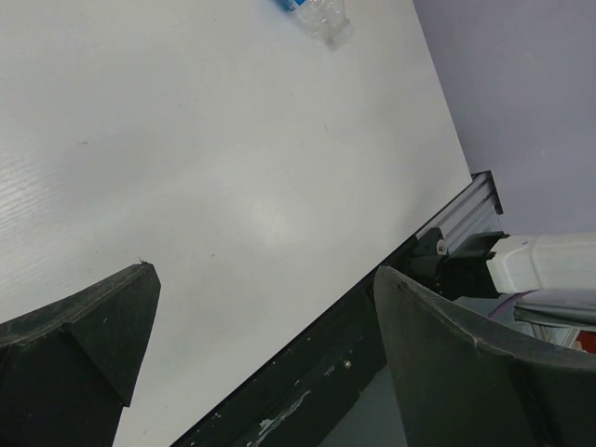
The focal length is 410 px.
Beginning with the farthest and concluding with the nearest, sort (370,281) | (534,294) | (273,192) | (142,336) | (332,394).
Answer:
1. (534,294)
2. (370,281)
3. (332,394)
4. (273,192)
5. (142,336)

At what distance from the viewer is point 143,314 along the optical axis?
5.21 inches

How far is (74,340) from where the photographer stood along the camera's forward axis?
87 millimetres

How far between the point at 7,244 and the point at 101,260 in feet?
0.249

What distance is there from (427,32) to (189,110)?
530 mm

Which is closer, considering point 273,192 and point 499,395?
point 499,395

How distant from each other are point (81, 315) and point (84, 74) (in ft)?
1.171

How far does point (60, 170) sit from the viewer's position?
354 millimetres

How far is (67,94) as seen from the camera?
36.1cm

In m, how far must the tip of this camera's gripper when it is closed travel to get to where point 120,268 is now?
0.282

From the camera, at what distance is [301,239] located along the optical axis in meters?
0.517

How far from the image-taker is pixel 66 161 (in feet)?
1.171

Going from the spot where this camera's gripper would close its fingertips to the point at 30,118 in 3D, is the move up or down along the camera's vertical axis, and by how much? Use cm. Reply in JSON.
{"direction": "up", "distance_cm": 11.0}

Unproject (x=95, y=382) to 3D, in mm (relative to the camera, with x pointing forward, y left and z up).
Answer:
(97, 50, -39)

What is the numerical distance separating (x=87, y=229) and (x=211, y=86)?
20.8 cm

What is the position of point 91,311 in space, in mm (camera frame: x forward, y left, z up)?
(95, 50, -21)

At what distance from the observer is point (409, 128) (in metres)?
0.667

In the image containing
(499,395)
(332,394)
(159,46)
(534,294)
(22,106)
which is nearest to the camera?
(499,395)

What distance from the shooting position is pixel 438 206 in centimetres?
70.3

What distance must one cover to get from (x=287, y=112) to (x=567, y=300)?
0.668m

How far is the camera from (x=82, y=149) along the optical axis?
0.366 m

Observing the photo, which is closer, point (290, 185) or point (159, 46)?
point (159, 46)

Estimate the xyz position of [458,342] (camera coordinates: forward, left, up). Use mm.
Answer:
(80, -31, -23)

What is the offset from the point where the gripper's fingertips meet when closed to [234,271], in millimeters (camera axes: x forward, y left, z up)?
(307, 61, -36)

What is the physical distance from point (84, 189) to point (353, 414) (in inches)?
17.42

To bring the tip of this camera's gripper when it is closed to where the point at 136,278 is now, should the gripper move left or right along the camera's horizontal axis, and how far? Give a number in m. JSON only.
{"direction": "left", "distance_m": 0.038}

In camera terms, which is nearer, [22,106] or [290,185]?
[22,106]
